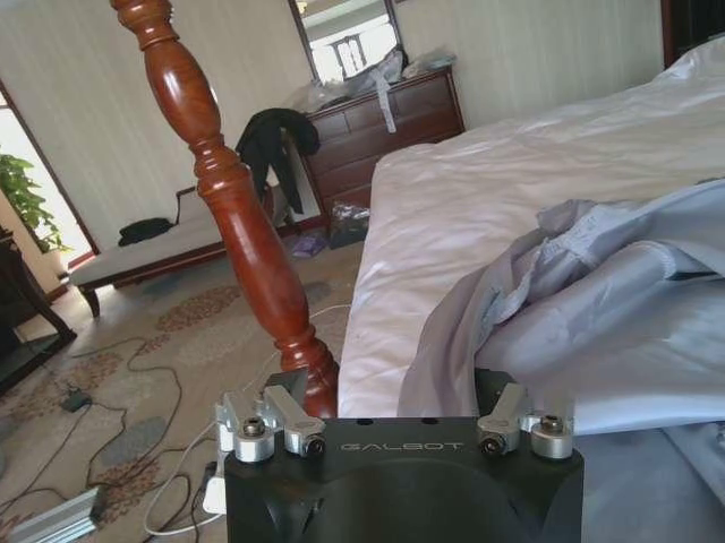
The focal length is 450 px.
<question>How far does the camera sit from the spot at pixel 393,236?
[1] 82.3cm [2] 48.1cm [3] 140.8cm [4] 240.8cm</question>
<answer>1</answer>
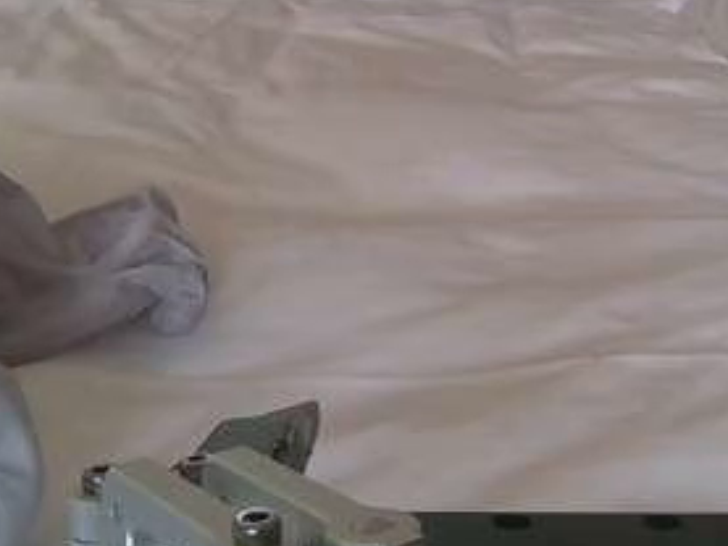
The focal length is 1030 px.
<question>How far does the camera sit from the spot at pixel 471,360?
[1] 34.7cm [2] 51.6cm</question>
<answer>2</answer>
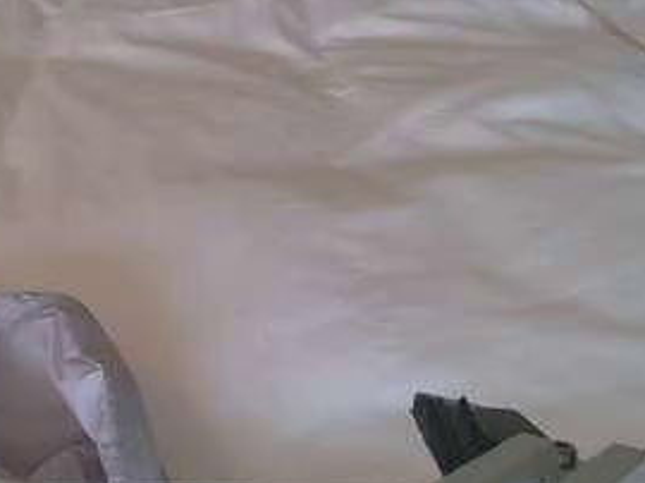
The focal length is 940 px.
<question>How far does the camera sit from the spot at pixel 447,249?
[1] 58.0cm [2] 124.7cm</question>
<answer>1</answer>
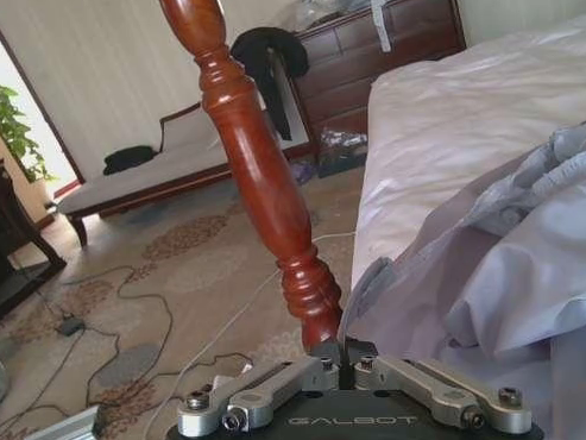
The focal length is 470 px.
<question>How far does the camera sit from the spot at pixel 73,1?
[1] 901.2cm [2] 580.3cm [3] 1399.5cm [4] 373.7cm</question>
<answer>4</answer>
